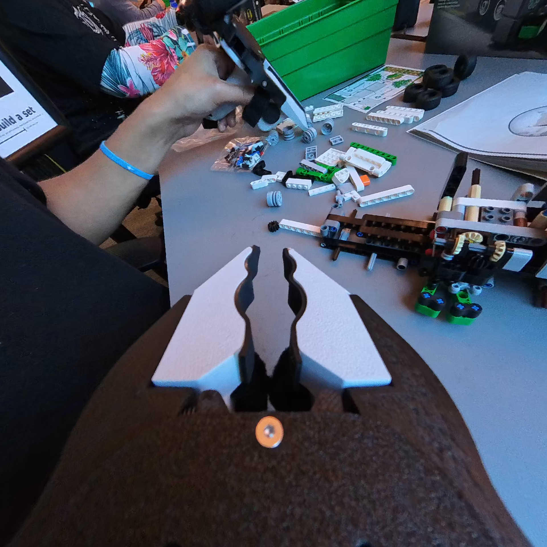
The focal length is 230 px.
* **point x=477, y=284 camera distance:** 16 cm
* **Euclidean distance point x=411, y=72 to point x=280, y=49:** 23 cm
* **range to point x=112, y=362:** 20 cm
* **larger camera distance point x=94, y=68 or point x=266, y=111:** point x=94, y=68
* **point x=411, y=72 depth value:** 40 cm
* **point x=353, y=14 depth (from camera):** 37 cm
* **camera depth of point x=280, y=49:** 37 cm
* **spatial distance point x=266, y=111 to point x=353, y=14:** 24 cm
